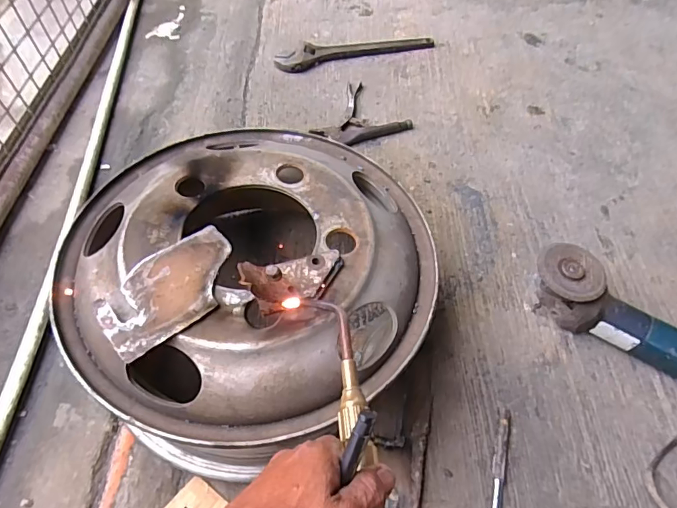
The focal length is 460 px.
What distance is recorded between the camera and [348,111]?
3.188 ft

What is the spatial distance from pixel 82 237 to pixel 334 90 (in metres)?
0.65

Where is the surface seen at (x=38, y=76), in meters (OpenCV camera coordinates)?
(-0.575, -0.340, 0.887)

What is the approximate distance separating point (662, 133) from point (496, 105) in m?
0.35

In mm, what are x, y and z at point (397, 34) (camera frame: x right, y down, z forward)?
(151, -557, 1179)

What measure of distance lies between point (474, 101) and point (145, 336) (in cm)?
86.6

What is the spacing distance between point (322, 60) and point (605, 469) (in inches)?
37.49

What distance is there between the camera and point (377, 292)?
496 mm

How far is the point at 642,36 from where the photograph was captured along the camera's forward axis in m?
1.20

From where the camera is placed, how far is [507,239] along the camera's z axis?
0.80 meters

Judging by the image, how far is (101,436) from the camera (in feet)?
1.89

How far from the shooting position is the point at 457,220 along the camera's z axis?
822mm

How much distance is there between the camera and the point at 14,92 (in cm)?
82.4

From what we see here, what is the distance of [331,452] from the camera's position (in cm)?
29.7

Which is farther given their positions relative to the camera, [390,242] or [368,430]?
[390,242]

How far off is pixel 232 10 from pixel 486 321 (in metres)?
1.01

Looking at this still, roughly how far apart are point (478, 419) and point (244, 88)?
0.81 m

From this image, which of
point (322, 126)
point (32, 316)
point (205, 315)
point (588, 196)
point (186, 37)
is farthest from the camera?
point (186, 37)

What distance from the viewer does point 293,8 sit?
1.23 metres

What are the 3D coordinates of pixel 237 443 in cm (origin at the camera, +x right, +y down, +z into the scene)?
(-9.2, 17.2, 42.1)

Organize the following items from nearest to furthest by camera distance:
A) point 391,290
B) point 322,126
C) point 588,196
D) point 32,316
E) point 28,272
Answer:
point 391,290, point 32,316, point 28,272, point 588,196, point 322,126

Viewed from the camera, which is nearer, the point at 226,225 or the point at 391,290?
the point at 391,290

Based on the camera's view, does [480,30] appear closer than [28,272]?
No
